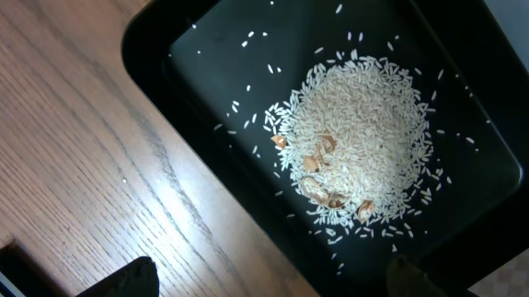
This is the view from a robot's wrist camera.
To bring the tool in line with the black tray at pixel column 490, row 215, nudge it right.
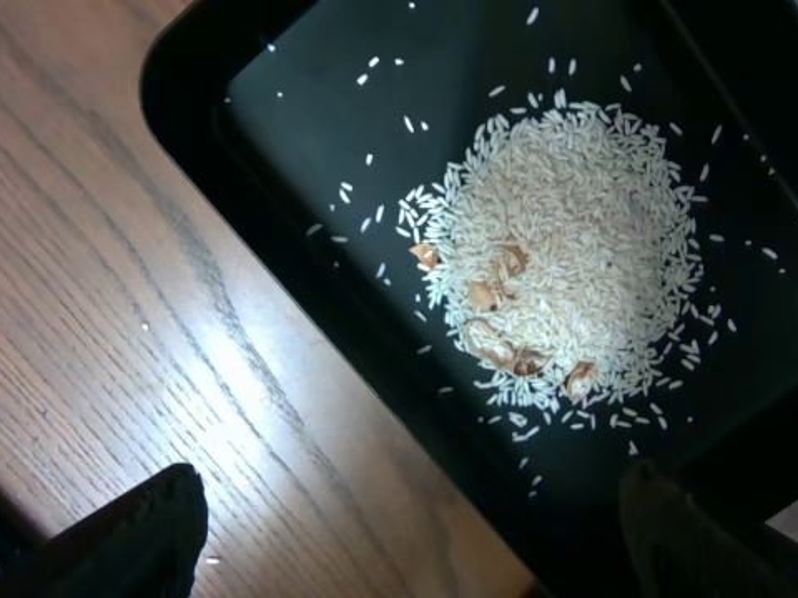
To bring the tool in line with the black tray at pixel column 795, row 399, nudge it right.
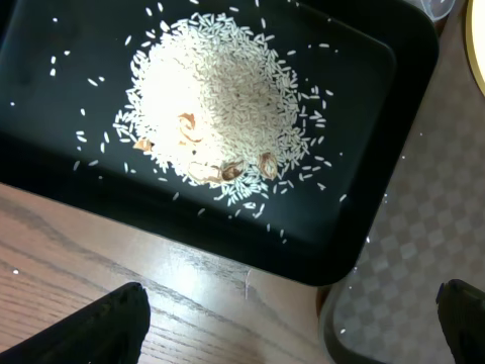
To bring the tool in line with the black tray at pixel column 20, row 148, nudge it left.
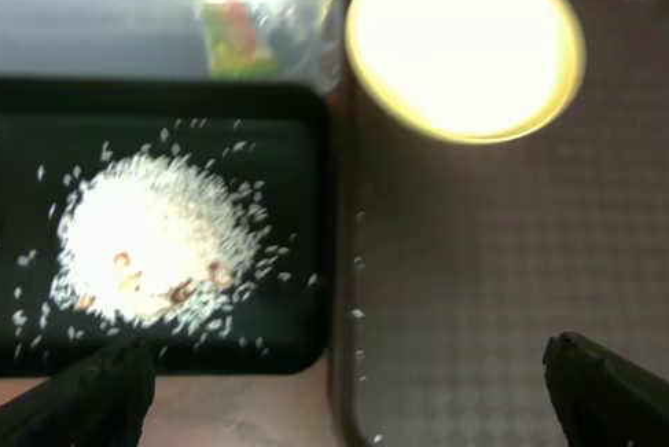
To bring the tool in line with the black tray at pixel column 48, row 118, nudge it left.
